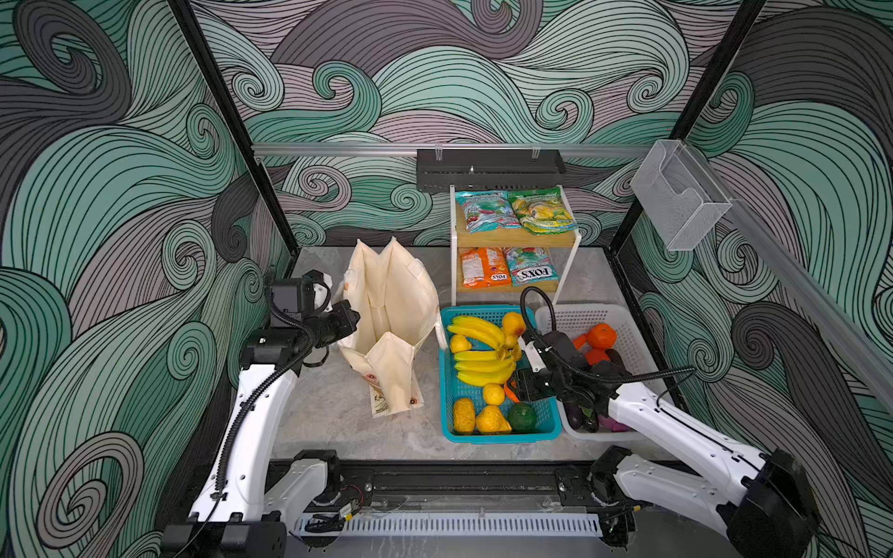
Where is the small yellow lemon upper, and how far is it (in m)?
(458, 343), 0.939 m
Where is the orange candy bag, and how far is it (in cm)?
(481, 267), 93.3 cm
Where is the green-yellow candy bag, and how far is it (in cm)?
(541, 212), 79.2 cm
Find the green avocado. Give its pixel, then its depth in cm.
(522, 417), 80.0 cm
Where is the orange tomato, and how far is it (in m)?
(601, 336), 0.933 m
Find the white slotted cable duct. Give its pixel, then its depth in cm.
(560, 522), 71.5 cm
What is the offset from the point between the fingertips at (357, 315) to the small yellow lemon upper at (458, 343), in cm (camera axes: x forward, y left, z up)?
18.6, -23.6, -10.0
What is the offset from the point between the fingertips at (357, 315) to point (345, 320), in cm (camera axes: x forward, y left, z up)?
-10.8, -0.2, 0.5
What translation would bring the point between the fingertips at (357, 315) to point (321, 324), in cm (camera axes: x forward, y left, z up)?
-14.6, 3.1, 0.2
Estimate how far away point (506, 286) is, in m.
0.915
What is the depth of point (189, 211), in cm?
76.4
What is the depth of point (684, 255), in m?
0.941
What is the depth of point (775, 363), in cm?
68.9
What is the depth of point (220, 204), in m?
0.870
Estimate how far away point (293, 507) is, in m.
0.521
